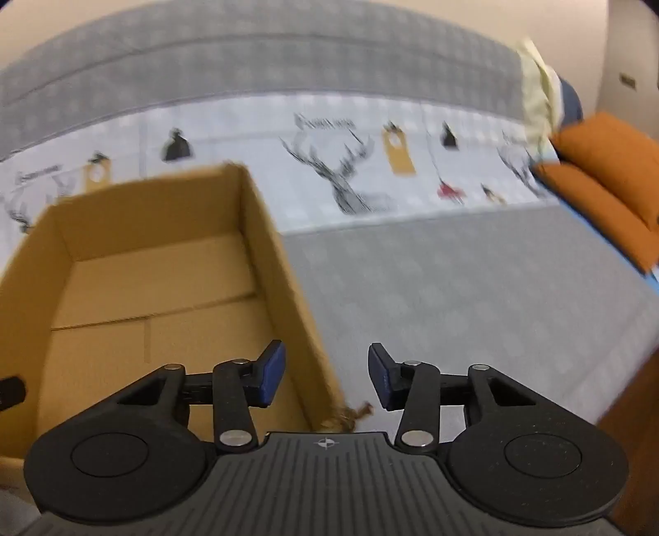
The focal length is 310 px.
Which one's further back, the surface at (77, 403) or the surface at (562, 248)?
The surface at (562, 248) is farther.
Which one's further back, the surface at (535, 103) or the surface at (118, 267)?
The surface at (535, 103) is farther.
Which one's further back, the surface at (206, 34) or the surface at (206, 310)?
The surface at (206, 34) is farther.
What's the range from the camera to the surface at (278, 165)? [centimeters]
Somewhere near 53.5 centimetres.
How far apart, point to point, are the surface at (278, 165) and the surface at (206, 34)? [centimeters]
Approximately 32.2 centimetres.
